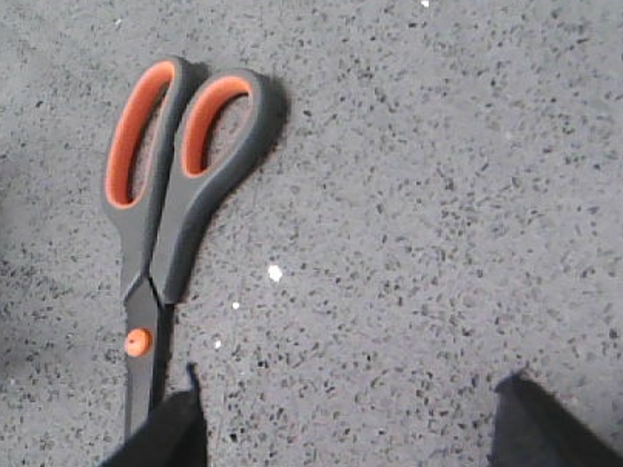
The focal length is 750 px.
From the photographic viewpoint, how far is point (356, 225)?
9.87 inches

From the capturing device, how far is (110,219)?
0.991 ft

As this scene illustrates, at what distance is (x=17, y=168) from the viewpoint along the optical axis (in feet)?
1.192

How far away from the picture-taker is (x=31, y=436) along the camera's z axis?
0.952 ft

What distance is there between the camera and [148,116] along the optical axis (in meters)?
0.320

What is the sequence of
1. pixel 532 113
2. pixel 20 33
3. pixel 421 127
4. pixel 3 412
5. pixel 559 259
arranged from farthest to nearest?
pixel 20 33 > pixel 3 412 > pixel 421 127 > pixel 532 113 > pixel 559 259

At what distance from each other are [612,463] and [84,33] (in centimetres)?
35.1

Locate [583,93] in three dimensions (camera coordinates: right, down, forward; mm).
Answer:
(83, -43, 226)

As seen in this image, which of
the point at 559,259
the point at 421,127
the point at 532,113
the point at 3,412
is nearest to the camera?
the point at 559,259

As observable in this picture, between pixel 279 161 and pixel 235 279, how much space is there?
0.155ft

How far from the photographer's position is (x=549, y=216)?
216 millimetres

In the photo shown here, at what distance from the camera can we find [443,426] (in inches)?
8.23

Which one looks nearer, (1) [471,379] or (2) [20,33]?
(1) [471,379]

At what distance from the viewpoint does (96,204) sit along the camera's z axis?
1.063ft

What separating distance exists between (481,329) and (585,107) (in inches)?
2.93

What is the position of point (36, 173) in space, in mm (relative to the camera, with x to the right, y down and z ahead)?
(-125, -27, 354)

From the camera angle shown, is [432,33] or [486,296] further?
[432,33]

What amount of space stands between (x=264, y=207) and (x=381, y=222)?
0.050 meters

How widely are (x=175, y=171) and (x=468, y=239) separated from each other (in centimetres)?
12.0

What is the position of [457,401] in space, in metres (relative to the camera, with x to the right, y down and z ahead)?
(0.041, 0.047, 0.210)

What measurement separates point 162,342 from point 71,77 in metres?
0.163

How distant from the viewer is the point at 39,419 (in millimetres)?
292

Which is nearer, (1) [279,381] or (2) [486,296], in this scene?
(2) [486,296]
